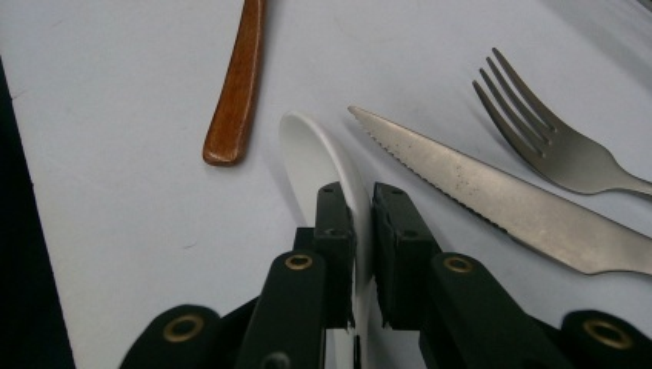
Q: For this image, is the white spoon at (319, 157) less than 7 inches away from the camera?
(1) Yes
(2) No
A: (1)
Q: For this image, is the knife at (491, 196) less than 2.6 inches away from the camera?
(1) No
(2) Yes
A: (1)
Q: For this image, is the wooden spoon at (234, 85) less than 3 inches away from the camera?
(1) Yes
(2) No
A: (2)
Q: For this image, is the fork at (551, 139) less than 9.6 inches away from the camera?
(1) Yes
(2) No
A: (1)
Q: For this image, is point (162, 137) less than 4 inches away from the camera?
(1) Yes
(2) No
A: (2)
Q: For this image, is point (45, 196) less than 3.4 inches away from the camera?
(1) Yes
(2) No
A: (2)
